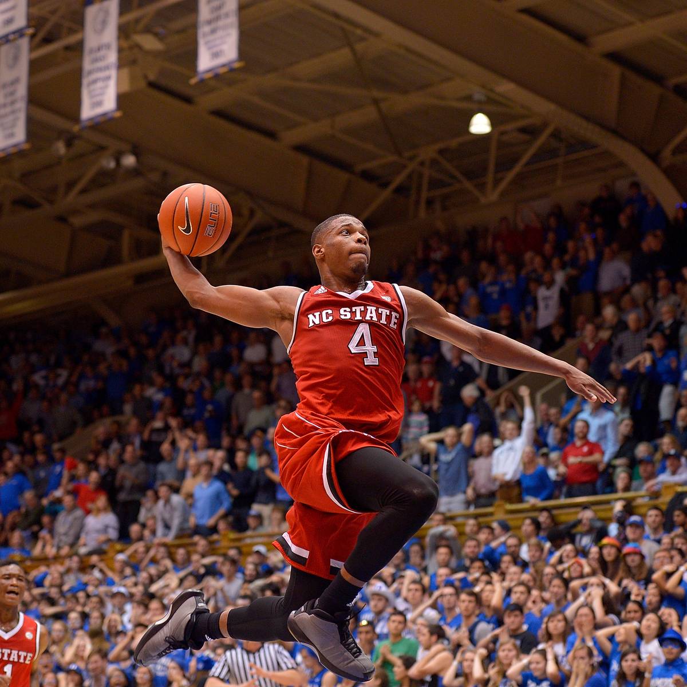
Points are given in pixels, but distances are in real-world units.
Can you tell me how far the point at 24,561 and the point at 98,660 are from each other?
573cm

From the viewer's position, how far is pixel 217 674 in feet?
38.1

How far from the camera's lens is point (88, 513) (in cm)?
1877

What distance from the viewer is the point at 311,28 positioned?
59.5ft

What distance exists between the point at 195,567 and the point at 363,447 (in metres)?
10.3

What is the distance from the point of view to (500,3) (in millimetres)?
16312

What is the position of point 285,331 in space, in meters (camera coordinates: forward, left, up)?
(5.77, 0.28, 0.06)

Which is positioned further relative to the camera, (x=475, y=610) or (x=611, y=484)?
(x=611, y=484)

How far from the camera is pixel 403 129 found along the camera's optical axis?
21406 mm

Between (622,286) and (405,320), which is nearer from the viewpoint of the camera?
(405,320)

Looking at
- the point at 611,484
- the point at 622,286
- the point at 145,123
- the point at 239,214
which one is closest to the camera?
the point at 611,484

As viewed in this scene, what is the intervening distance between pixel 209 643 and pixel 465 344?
7914mm

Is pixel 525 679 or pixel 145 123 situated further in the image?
pixel 145 123

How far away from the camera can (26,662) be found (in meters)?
8.00

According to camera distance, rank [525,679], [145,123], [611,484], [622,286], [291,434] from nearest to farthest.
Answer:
[291,434] → [525,679] → [611,484] → [622,286] → [145,123]

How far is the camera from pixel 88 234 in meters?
26.8

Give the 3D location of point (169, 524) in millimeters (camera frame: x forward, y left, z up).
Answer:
(17156, 2479, -2577)

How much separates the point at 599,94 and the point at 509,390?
15.2 feet

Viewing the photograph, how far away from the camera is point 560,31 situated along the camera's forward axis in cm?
1728

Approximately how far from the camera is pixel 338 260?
5.71 m

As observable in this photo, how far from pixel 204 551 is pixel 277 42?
796cm

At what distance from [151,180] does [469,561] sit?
41.4 feet

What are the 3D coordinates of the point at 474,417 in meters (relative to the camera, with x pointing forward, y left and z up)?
(15.55, -1.70, -0.95)
